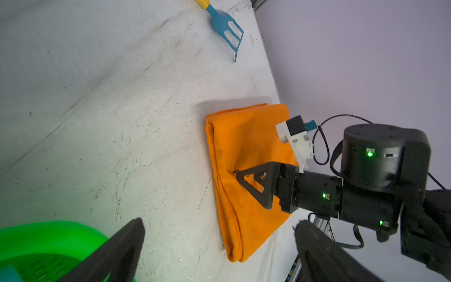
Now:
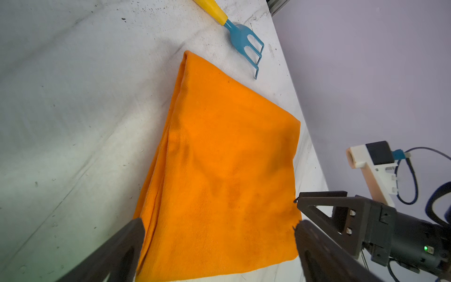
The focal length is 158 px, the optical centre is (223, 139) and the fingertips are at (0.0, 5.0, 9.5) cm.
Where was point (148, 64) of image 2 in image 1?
[134, 32]
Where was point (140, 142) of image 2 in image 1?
[123, 96]
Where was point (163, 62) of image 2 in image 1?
[149, 32]
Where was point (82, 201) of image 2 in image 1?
[70, 136]
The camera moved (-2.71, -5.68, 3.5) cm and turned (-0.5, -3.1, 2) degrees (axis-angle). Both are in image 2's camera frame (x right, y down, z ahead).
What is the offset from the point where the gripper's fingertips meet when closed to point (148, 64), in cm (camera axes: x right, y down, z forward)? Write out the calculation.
In image 1: (134, 32)
Lens distortion: small, but non-square pixels can throw off triangulation
Depth by eye ≈ 21.0 cm
Right of the camera ≈ -10.0 cm
Down from the camera ≈ -9.3 cm
From the fingertips = (right, down, depth) − fingertips = (-10.0, -9.3, 21.0) − (0.0, 5.0, 9.5) = (-10.0, -14.3, 11.5) cm
If I closed now, would that point be between the fingertips? no
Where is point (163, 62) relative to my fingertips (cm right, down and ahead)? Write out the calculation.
In image 1: (149, 32)
Lens distortion: small, but non-square pixels can throw off triangulation
Depth by eye ≈ 22.3 cm
Right of the camera ≈ -8.4 cm
Down from the camera ≈ -10.2 cm
From the fingertips = (right, down, depth) − fingertips = (-8.4, -10.2, 22.3) − (0.0, 5.0, 9.5) = (-8.4, -15.2, 12.8) cm
If I closed now, would that point be between the fingertips? no
